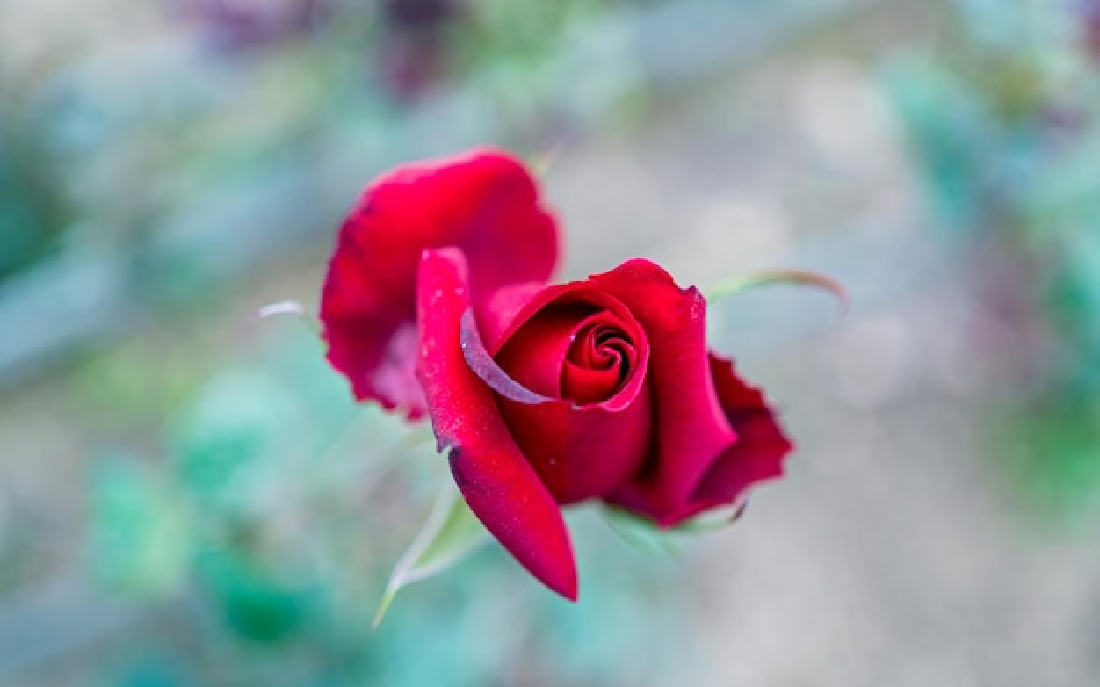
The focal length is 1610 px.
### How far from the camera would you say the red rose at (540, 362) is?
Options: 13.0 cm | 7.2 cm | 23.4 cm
23.4 cm

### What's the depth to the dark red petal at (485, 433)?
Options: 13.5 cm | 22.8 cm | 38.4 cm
22.8 cm

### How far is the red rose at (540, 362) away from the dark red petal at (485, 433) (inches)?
0.6 in

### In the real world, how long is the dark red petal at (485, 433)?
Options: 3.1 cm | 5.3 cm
5.3 cm

